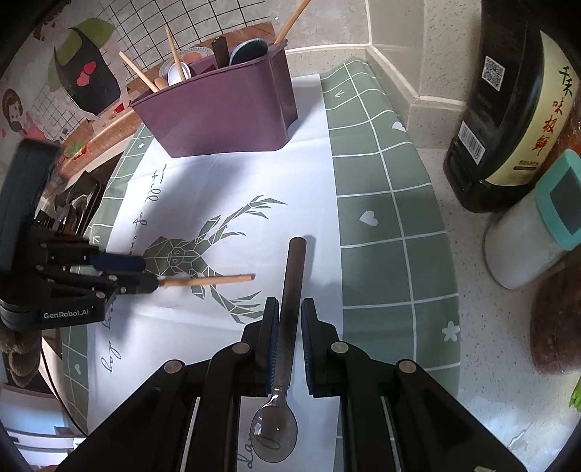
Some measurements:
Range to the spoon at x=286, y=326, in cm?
13.2 cm
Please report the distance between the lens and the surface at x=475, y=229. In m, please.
0.146 m
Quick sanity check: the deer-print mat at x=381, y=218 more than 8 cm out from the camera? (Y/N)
Y
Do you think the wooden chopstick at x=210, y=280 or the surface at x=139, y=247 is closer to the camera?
The wooden chopstick at x=210, y=280
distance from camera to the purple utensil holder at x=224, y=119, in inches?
7.6 in
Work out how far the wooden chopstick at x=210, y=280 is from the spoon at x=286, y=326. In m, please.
0.082 m
